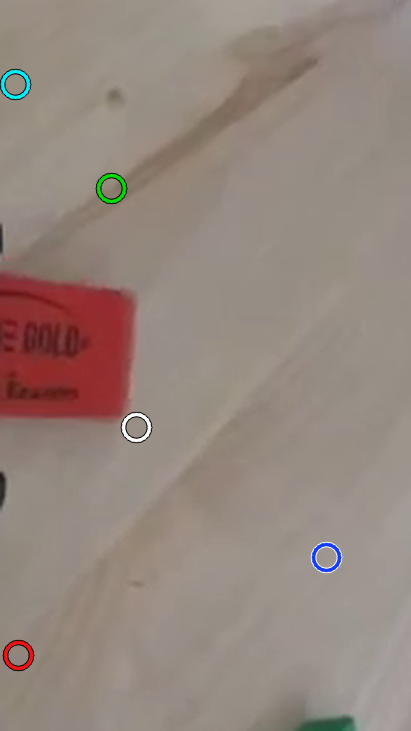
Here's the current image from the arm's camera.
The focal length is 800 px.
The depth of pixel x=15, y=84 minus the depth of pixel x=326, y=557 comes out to -0.05 m.
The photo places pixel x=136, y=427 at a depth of 0.12 m.
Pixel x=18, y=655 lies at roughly 0.11 m from the camera.
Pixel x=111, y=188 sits 0.12 m from the camera.
